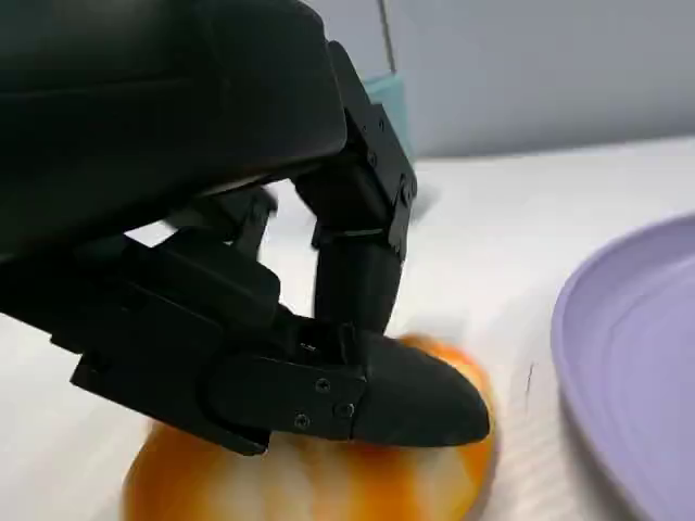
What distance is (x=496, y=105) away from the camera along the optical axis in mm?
395

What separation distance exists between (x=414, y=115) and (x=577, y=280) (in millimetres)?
328

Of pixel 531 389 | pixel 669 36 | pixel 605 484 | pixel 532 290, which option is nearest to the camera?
pixel 605 484

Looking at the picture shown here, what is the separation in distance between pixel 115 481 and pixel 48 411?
0.248ft

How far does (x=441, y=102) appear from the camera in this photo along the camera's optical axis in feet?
1.357

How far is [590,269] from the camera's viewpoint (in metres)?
0.150

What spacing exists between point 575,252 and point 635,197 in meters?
0.079

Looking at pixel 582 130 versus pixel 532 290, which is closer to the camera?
pixel 532 290

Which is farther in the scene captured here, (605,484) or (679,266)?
(679,266)

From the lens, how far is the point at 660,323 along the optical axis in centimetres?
14.4

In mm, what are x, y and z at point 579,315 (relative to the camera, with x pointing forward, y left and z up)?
(140, -74, -18)

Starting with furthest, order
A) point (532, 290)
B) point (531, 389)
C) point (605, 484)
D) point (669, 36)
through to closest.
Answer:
point (669, 36)
point (532, 290)
point (531, 389)
point (605, 484)

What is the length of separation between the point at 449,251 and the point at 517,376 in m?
0.111

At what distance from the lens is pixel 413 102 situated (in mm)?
426

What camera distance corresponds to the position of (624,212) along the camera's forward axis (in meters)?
0.244

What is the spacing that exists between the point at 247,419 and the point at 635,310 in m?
0.139

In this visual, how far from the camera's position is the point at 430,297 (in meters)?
0.212

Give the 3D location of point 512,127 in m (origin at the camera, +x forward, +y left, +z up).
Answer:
(0.399, -0.149, 0.127)

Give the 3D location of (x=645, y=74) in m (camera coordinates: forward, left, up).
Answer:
(0.337, -0.233, 0.150)

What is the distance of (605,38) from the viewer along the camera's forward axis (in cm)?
33.5

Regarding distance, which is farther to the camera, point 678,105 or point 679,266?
point 678,105

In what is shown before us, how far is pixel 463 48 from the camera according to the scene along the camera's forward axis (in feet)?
1.252

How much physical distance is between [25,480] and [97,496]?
1.57 inches
